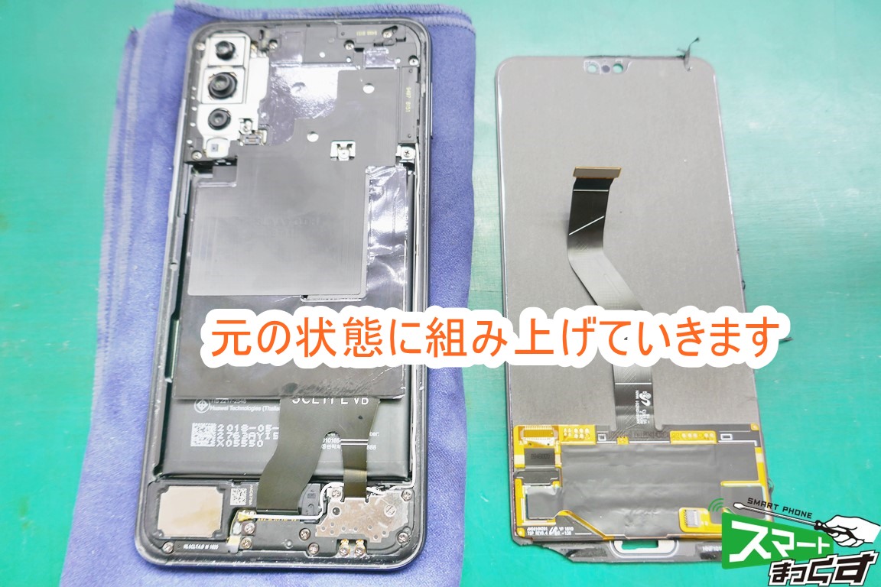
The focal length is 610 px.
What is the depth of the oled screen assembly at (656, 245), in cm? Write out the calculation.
Edge pixels: (625, 56), (640, 562)
Actual size ≈ 14.7 cm
Size in the image = √((640 - 625)² + (562 - 56)²) = 506 px
Depth = focal length × actual size / size in the image = 610 × 14.7 / 506 = 17.7 cm
